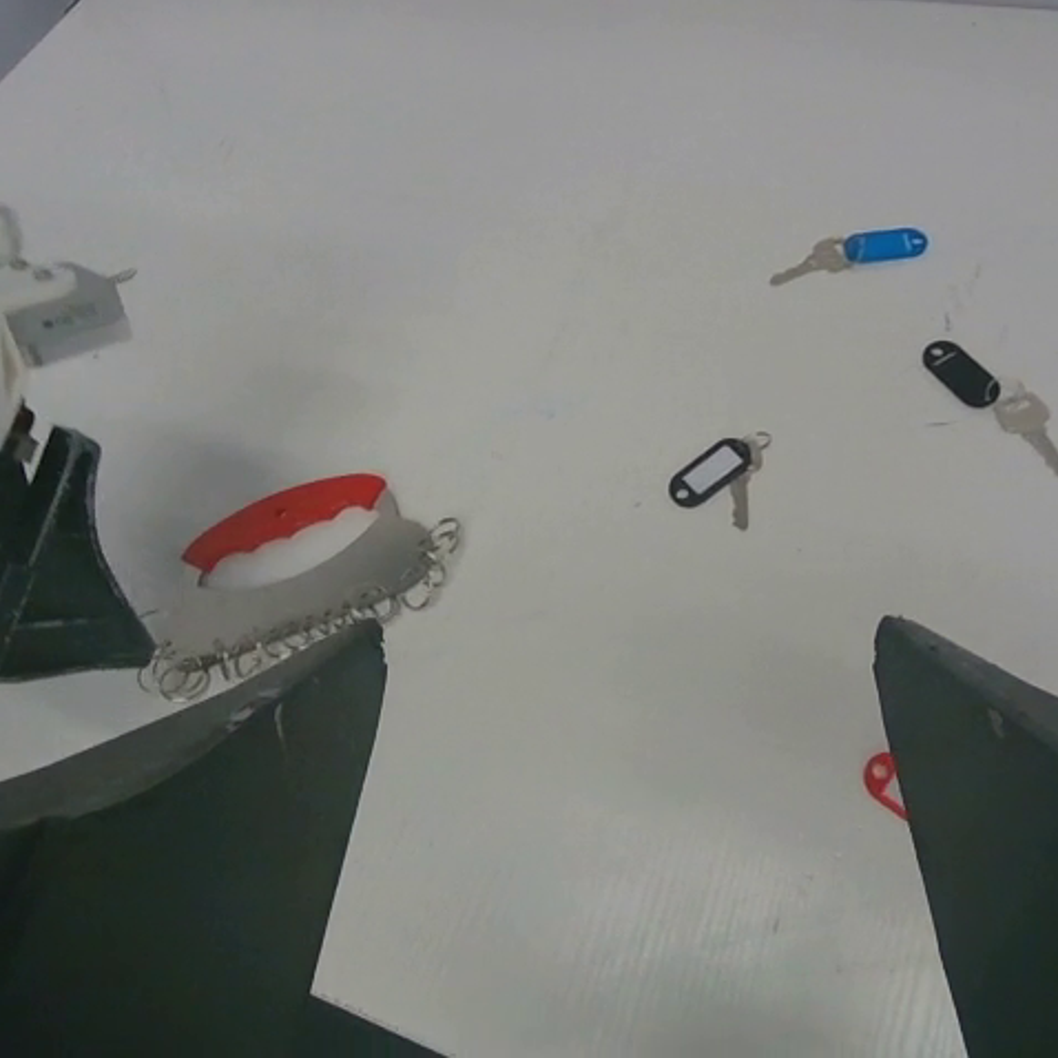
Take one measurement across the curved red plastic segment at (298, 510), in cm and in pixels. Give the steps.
Real size ≈ 11.9 cm
Edge pixels: (181, 556), (383, 478)
Apparent size = √((383 - 181)² + (556 - 478)²) = 217 px
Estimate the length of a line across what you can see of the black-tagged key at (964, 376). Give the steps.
Real size ≈ 4.8 cm
Edge pixels: (931, 343), (992, 404)
Apparent size = √((992 - 931)² + (404 - 343)²) = 86 px
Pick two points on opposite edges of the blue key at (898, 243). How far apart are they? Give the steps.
Real size ≈ 4.9 cm
Edge pixels: (844, 250), (928, 240)
Apparent size = √((928 - 844)² + (250 - 240)²) = 85 px
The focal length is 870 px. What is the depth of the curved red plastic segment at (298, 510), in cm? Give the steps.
Distance = focal length · real size / apparent size = 870 · 11.9 / 217 = 47.7 cm
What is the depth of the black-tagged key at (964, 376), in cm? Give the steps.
Distance = focal length · real size / apparent size = 870 · 4.8 / 86 = 48.6 cm
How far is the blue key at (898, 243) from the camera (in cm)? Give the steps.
Distance = focal length · real size / apparent size = 870 · 4.9 / 85 = 50.2 cm
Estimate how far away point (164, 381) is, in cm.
53.7
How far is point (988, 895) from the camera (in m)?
0.103
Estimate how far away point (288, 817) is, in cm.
10.7
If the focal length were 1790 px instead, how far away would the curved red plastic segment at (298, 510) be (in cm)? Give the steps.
Distance = focal length · real size / apparent size = 1790 · 11.9 / 217 = 98.2 cm
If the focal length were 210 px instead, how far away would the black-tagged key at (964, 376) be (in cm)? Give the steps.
Distance = focal length · real size / apparent size = 210 · 4.8 / 86 = 11.7 cm
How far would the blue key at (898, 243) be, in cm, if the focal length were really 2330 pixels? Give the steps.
Distance = focal length · real size / apparent size = 2330 · 4.9 / 85 = 134.3 cm
